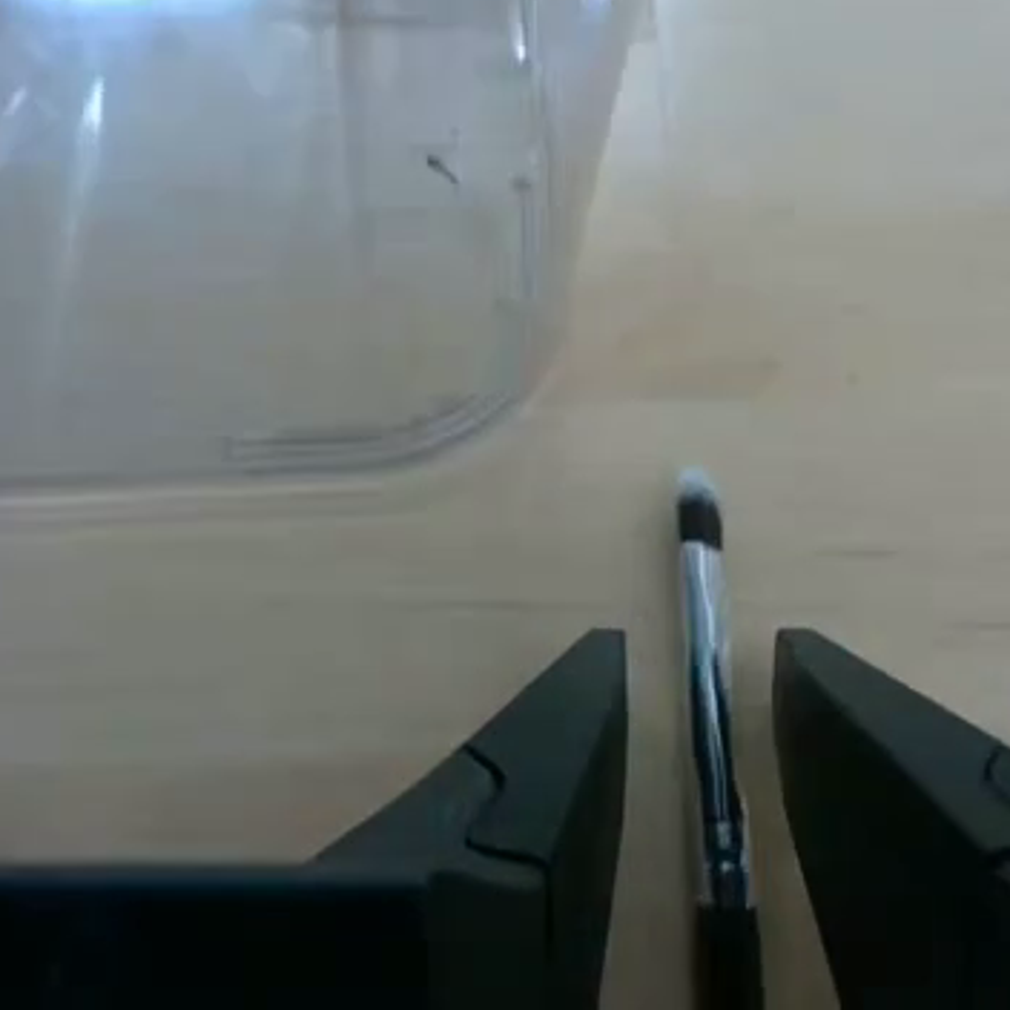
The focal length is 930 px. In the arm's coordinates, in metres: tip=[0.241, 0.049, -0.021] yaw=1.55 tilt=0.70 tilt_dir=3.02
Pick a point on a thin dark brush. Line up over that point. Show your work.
Thin dark brush: pixel (701, 624)
Spot straight below the gripper: (705, 664)
Error right in the image: about 0.000 m
Error up in the image: about 0.004 m
Image right, in the arm's axes = (cos(yaw), sin(yaw)) = (cos(1.55), sin(1.55)) = (0.021, 1.000)
Image up, in the arm's axes = (-sin(yaw), cos(yaw)) = (-1.000, 0.021)
Move = error right * image right + error up * image up = 0.000 * (0.021, 1.000) + 0.004 * (-1.000, 0.021) = (-0.004, 0.000) m
Target = tip + move = (0.241, 0.049) + (-0.004, 0.000) = (0.237, 0.049) m
Distance to move = sqrt((-0.004)^2 + 0.000^2) = 0.004 m
Lined up before the move (within 0.02 m)? 0.004 < 0.02, so yes
